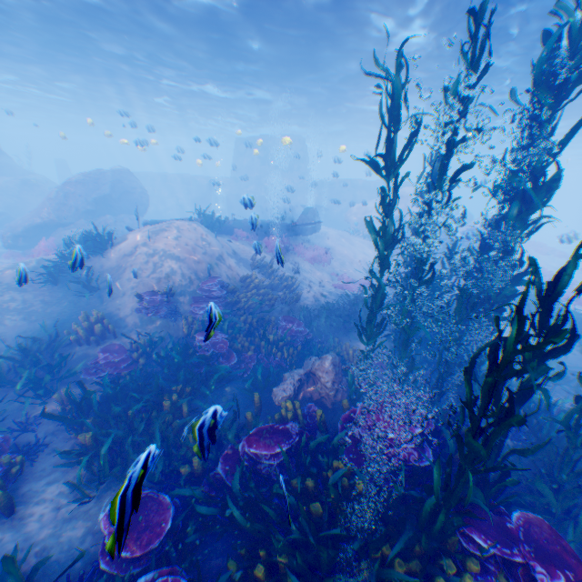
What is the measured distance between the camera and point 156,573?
3.82 metres

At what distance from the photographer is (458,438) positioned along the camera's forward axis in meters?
3.41

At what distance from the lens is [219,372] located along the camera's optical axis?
8688 millimetres

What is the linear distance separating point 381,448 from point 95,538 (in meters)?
4.92

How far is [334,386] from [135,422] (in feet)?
15.5

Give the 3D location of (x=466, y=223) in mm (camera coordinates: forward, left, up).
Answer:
(34156, -20547, 7952)

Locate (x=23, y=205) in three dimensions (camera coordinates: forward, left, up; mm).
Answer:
(26078, 24000, 7701)

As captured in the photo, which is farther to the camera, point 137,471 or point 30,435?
point 30,435

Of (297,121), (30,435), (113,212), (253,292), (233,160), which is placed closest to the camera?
(30,435)

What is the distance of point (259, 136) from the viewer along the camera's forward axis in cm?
3591

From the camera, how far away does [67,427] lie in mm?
6348

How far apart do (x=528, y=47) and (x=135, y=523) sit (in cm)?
2320

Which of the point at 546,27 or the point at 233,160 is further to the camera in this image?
the point at 233,160

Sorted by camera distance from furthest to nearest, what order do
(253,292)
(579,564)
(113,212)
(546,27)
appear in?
1. (113,212)
2. (546,27)
3. (253,292)
4. (579,564)

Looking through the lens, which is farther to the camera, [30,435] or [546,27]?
[546,27]

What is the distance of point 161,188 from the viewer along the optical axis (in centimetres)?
3628

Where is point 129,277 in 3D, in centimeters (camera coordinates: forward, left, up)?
(1070, 593, 48)

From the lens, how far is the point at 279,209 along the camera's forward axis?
3431 centimetres

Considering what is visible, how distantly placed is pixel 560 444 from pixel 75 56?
30.8 metres

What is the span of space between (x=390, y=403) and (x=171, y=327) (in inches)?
306

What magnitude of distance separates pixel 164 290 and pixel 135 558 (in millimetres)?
7275

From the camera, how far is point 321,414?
5.88m

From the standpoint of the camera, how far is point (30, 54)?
1962 cm
